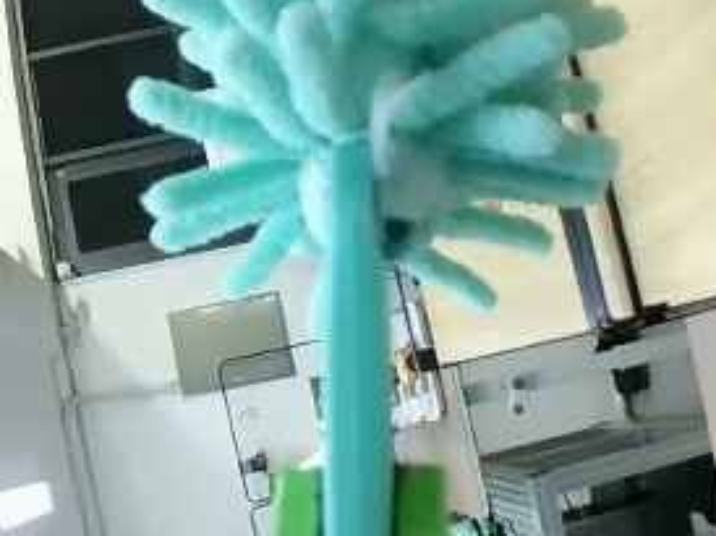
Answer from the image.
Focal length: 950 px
I need to know: is point [578, 458] nearer the camera than point [30, 194] is? Yes or no? Yes.
Taking 12 ft as the threshold, is point [163, 503] beyond it from the camera? Yes or no? Yes.
What's the distance from my viewpoint to point [165, 406]? 20.4 ft.
What's the distance to point [547, 461] from the camera position? 8.6 ft.
Which is closer: point [35, 291], point [354, 322]? Point [354, 322].
